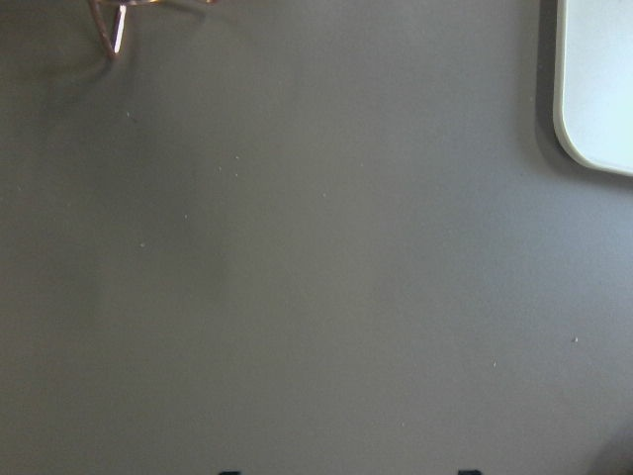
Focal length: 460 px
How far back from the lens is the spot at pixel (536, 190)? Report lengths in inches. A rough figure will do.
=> 12 inches
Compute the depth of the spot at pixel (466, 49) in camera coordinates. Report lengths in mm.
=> 304 millimeters
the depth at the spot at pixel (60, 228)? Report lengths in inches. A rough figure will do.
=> 9 inches
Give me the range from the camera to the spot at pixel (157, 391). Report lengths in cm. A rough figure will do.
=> 24 centimeters
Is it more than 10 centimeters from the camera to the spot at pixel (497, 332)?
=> yes
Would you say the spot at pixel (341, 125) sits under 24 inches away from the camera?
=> yes
